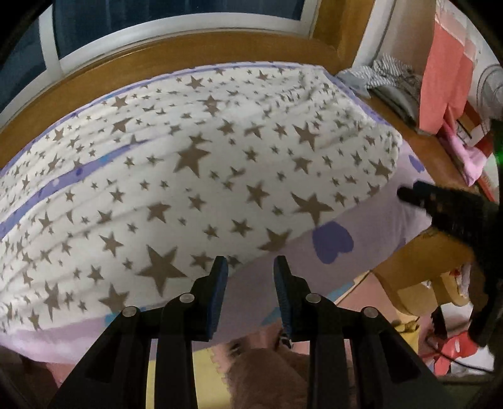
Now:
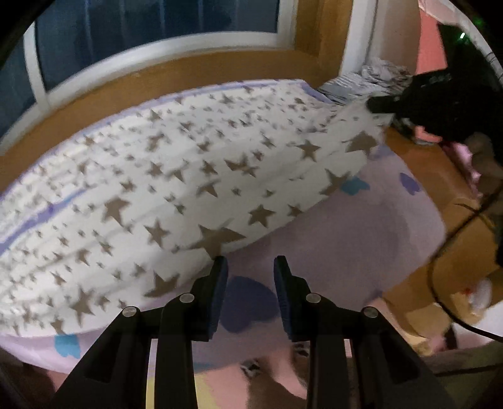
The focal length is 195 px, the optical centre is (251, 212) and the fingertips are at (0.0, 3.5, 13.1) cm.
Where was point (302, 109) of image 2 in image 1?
[331, 93]
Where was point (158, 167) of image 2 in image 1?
[230, 126]
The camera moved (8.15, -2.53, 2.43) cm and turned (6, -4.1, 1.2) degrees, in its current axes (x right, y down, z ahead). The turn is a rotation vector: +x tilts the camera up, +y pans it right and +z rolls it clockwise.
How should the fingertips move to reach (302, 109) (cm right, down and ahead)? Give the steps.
Match in image 1: (331, 93)
Lens distortion: too large to triangulate
Depth by eye ≈ 26.8 cm
Right of the camera ≈ 8.0 cm
Down from the camera ≈ -16.2 cm
Offset = (right, down, depth) − fingertips = (8.0, -16.2, 26.8) − (0.0, 3.5, 13.1) = (8.0, -19.7, 13.7) cm
Between the fingers? no
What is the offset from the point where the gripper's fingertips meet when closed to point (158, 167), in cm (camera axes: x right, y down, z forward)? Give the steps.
Match in image 1: (230, 126)
Lens distortion: too large to triangulate
Depth by eye ≈ 17.4 cm
Right of the camera ≈ -9.2 cm
Down from the camera ≈ -4.4 cm
Offset = (right, down, depth) − fingertips = (-9.2, -4.4, 17.4) − (0.0, 3.5, 13.1) = (-9.2, -7.9, 4.3) cm
Between the fingers? no
